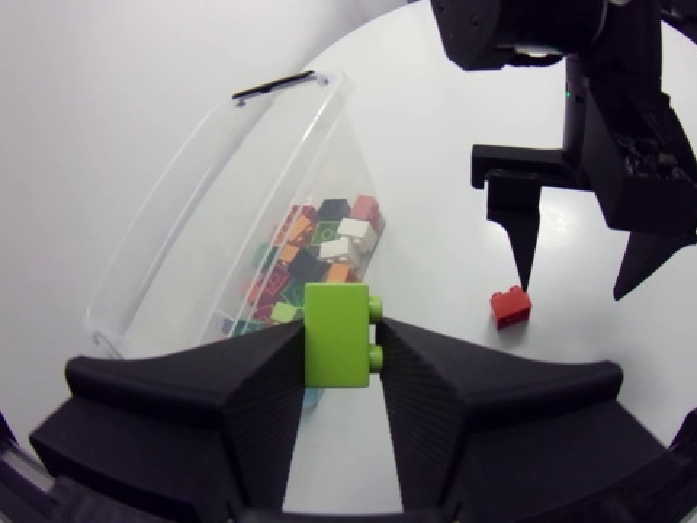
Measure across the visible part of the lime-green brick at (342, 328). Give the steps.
Physical size ≈ 3.2 cm
Endpoints: (342, 282), (342, 388)
Size in the image = 388 - 282 = 106 px
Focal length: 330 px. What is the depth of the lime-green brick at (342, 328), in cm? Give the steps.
Distance from the camera = focal length · physical size / size in the image = 330 · 3.2 / 106 = 10.0 cm
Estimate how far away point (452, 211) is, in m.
0.34
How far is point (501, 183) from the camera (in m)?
0.16
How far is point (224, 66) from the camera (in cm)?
58.9
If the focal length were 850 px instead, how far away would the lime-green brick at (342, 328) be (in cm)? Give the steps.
Distance from the camera = focal length · physical size / size in the image = 850 · 3.2 / 106 = 25.7 cm
